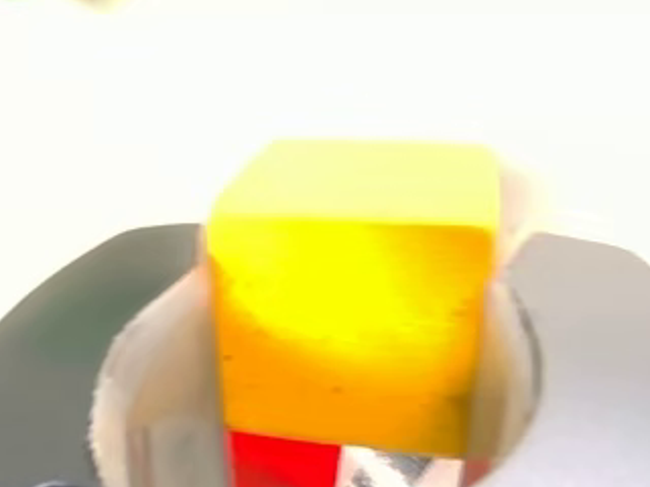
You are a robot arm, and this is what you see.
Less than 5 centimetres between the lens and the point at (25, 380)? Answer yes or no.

no

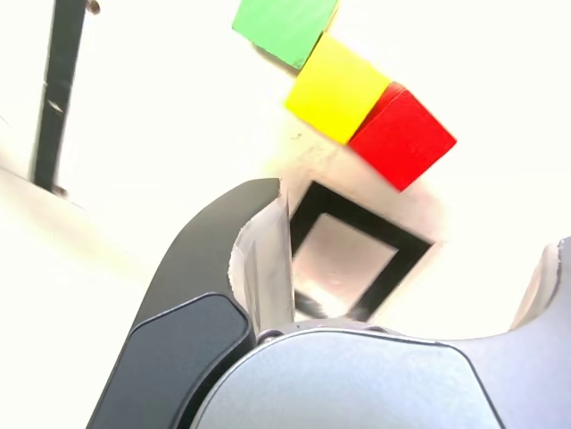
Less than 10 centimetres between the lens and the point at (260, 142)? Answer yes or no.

no

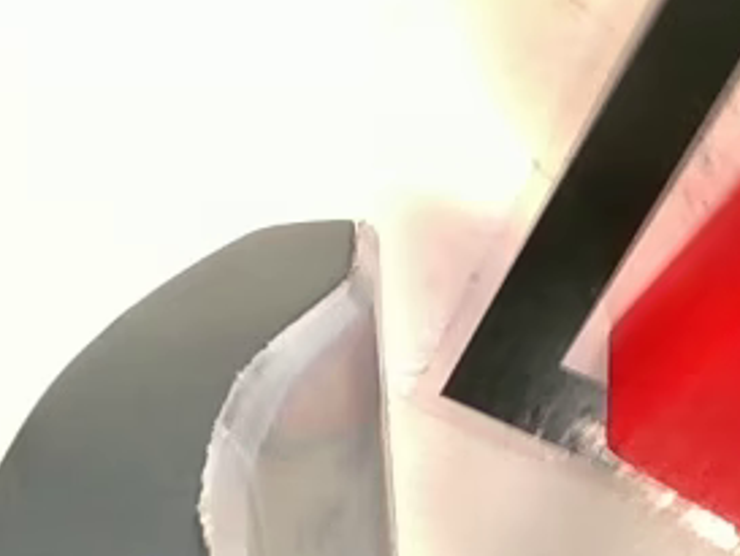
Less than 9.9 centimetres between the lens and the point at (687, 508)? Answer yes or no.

no

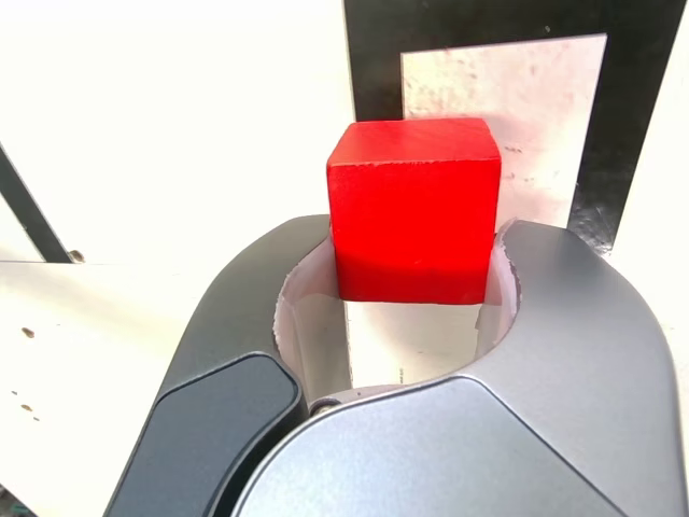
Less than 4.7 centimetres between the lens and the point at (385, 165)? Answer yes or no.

no

